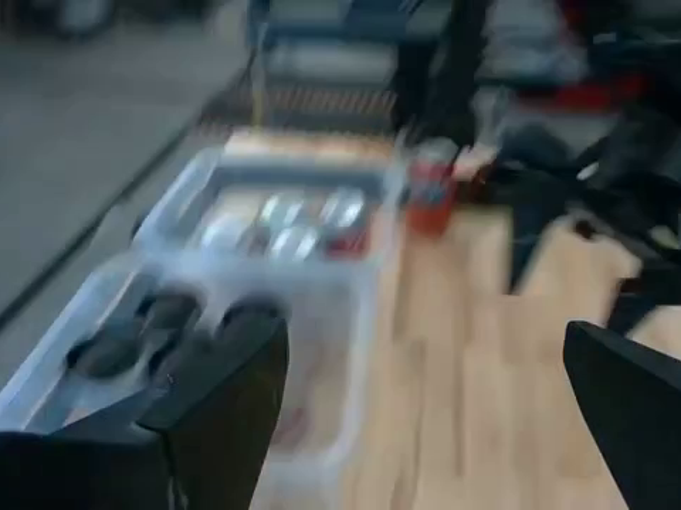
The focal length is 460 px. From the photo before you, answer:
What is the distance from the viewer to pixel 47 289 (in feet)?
6.028

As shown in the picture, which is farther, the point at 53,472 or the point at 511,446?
the point at 511,446

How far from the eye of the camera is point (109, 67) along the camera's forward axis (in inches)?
136.70

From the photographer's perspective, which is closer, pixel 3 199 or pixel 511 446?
pixel 511 446

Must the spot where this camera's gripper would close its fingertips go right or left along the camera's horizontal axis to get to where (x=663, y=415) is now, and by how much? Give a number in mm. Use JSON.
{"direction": "right", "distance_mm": 31}

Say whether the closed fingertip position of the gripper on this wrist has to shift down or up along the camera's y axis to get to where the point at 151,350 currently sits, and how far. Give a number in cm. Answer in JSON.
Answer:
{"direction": "down", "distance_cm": 5.1}

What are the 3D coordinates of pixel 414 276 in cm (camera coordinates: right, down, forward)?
(10.3, 3.0, 61.7)

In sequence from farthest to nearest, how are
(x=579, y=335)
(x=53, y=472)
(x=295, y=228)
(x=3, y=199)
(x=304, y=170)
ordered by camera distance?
1. (x=3, y=199)
2. (x=304, y=170)
3. (x=295, y=228)
4. (x=579, y=335)
5. (x=53, y=472)

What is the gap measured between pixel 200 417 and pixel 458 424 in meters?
0.440

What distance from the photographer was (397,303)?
1.916ft

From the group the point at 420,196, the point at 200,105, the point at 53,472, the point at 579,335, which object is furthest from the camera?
the point at 200,105

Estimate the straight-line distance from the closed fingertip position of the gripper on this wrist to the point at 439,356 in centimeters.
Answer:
43.4

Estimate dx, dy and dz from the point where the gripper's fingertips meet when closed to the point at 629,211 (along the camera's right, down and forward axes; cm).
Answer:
(16.9, -4.9, 17.6)

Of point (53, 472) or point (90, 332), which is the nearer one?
point (53, 472)

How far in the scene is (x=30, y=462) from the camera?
1.61 inches

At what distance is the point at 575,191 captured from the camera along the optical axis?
11.53 inches

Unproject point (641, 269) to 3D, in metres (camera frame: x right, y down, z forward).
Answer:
(0.213, 0.010, 0.303)

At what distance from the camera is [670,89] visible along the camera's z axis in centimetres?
28.3

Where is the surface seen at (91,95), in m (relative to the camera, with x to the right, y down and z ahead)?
(-1.579, -1.021, 3.107)

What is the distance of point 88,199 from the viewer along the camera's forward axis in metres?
2.260

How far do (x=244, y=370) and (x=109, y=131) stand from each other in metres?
3.037

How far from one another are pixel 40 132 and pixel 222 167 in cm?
274.4

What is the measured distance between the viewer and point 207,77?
10.666 feet

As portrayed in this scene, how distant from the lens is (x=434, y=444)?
1.455ft

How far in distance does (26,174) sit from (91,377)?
256.3 cm

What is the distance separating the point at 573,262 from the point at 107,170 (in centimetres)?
238.7

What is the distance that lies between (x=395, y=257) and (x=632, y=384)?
0.573 m
